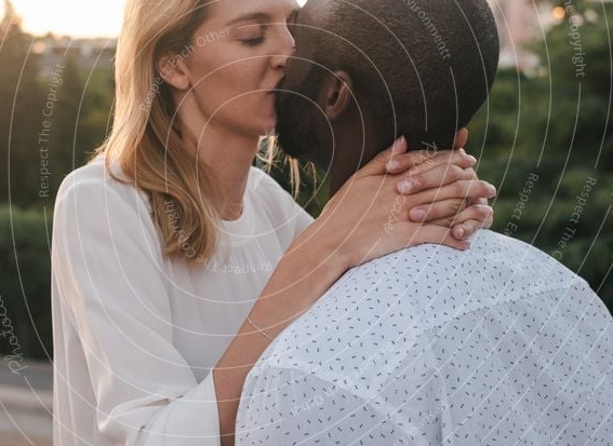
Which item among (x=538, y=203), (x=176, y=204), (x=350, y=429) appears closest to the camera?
(x=350, y=429)

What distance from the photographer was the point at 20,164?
5295 mm

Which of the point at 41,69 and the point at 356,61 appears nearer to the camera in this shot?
the point at 356,61

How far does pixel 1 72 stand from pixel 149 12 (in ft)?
11.0

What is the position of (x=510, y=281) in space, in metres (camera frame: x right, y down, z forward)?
(0.23, 0.07, 0.98)

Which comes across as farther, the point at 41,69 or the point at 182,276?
the point at 41,69

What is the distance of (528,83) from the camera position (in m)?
4.03

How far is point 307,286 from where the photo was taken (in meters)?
1.07

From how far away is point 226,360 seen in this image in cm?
109

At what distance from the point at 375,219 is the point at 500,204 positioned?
2.19m

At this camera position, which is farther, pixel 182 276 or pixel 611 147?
pixel 611 147

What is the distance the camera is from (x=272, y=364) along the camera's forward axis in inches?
33.0

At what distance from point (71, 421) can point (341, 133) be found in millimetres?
692

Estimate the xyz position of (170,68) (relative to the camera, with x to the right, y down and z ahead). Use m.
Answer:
(-0.20, -0.23, 1.26)

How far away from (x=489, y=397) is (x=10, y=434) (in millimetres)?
8792

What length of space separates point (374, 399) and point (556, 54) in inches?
129

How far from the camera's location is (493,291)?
0.96 metres

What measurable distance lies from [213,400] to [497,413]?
0.35m

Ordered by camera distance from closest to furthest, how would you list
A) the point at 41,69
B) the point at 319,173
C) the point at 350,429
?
the point at 350,429 < the point at 319,173 < the point at 41,69

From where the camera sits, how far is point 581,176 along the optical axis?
321 centimetres

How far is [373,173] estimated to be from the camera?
1031mm

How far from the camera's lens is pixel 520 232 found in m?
3.51

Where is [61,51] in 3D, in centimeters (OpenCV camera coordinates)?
(-95, -67, 325)
